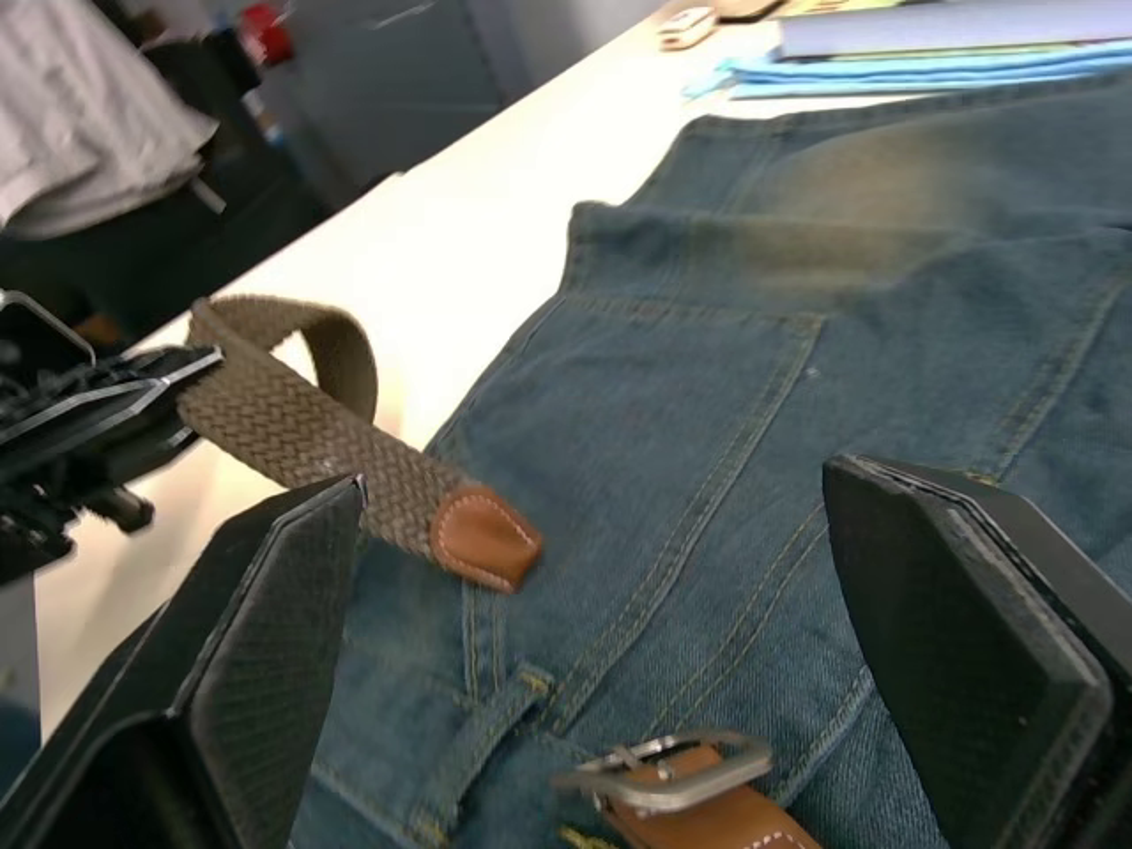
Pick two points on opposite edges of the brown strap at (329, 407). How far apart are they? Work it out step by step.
Physical span ≈ 13.0 cm
Edge pixels: (190, 332), (503, 500)
Span in pixels = sqrt((503 - 190)^2 + (500 - 332)^2) = 355 px
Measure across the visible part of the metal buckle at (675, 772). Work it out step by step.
Physical span ≈ 4.8 cm
Edge pixels: (585, 793), (769, 751)
Span in pixels = sqrt((769 - 585)^2 + (793 - 751)^2) = 189 px
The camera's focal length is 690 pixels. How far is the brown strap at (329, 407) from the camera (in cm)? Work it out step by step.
Depth = focal length * physical span / span in pixels = 690 * 13.0 / 355 = 25.3 cm
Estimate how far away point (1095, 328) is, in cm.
23.7
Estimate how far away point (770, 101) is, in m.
0.503
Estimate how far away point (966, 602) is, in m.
0.065
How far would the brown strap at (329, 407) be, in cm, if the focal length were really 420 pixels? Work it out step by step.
Depth = focal length * physical span / span in pixels = 420 * 13.0 / 355 = 15.4 cm
